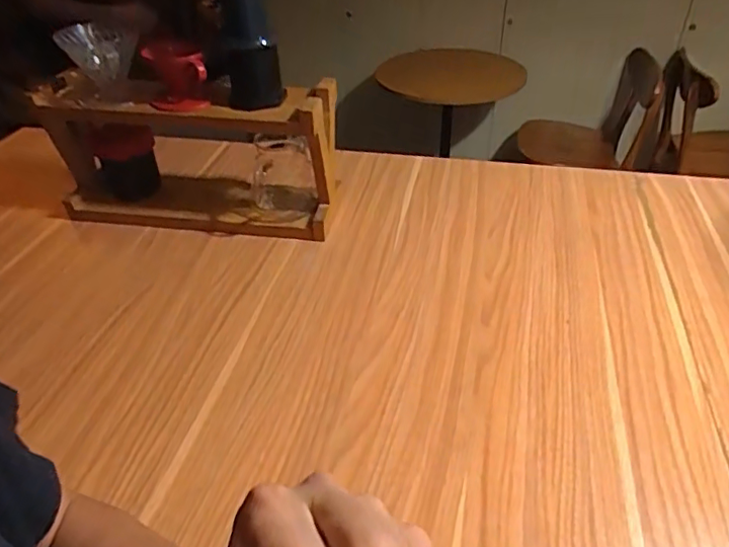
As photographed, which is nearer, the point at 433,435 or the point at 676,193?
the point at 433,435

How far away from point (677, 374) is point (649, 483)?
6.47 inches

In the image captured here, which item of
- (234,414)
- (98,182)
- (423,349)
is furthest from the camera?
(98,182)

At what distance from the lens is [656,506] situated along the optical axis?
53.3 cm

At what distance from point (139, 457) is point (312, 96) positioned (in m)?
0.51

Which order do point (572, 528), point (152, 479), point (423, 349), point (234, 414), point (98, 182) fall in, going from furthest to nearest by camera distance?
point (98, 182)
point (423, 349)
point (234, 414)
point (152, 479)
point (572, 528)

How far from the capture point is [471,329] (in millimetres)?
728

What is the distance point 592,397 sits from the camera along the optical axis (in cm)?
62.2

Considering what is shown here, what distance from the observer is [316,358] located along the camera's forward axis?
27.30 inches

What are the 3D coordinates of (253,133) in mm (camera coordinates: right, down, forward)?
(-154, -195, 786)

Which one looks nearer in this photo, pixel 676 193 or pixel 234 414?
pixel 234 414

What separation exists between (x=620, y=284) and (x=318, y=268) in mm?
435

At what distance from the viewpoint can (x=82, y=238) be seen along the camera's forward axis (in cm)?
92.9

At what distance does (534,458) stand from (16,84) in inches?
81.25

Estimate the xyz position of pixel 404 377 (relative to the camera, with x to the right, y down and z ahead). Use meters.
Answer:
(0.047, 0.123, 0.668)

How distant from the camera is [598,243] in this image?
2.812ft

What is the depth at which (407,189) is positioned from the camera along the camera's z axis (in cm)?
108.4

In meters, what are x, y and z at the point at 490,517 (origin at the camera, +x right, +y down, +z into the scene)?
(0.116, 0.224, 0.521)

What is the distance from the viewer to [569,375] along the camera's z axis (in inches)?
25.87

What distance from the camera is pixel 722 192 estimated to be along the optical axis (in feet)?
3.14

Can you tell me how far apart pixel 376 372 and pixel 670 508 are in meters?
0.33

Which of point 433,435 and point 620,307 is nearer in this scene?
point 433,435

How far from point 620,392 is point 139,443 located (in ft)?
1.75
